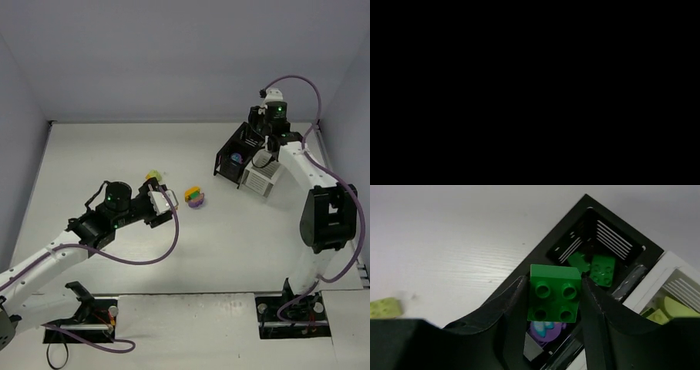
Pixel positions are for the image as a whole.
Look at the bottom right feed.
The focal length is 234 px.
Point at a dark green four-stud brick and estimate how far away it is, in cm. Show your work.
Location: (554, 293)
Edges: (553, 321), (556, 266)
Apparent size = sqrt((556 - 553)^2 + (321 - 266)^2) = 55 px
Actual size: about 3.5 cm
Distance = focal length * actual size / apparent size = 234 * 3.5 / 55 = 14.9 cm
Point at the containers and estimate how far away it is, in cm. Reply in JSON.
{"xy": [565, 223], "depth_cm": 26.1}
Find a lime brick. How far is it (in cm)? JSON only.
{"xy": [384, 308], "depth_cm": 37.2}
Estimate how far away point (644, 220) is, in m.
0.381
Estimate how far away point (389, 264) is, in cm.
43.2
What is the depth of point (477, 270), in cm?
40.1
